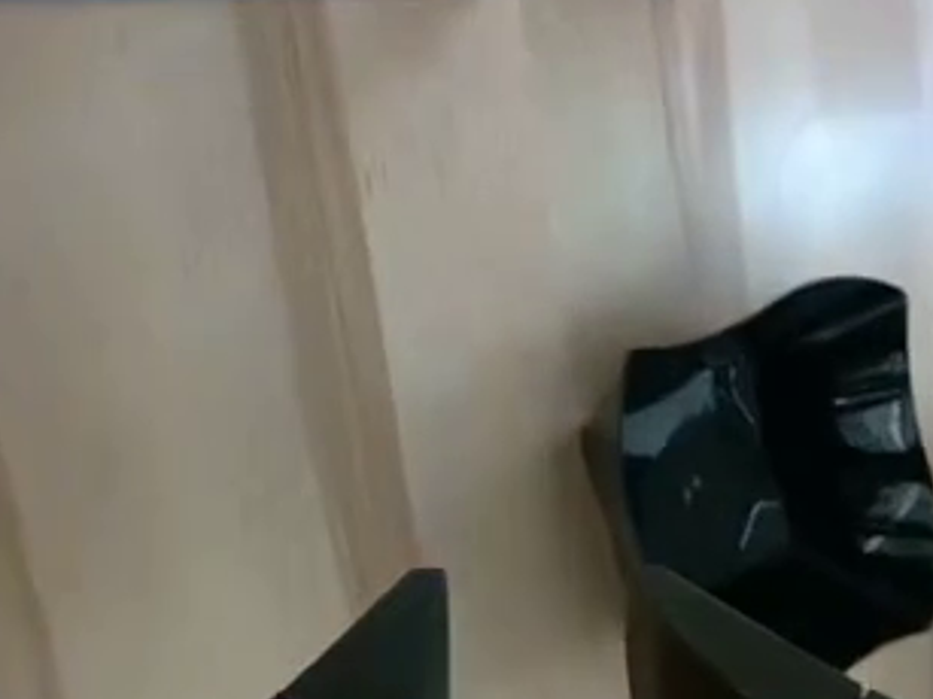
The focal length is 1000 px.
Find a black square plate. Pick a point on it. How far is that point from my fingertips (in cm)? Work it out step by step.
Where the fingertips would meet: at (564, 623), depth ≈ 10.9 cm
Black square plate: at (791, 490), depth ≈ 24.5 cm
Forward = object depth − fingertip depth = 24.5 − 10.9 = 13.6 cm
Right of the fingertips ≈ 6.9 cm
Down from the fingertips ≈ -0.9 cm
Total distance = √(forward² + right² + down²) = √(13.6² + 6.9² + (-0.9)²) = 15.3 cm
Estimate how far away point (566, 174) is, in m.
0.22
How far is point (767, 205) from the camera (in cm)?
24.7
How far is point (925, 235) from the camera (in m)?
0.28
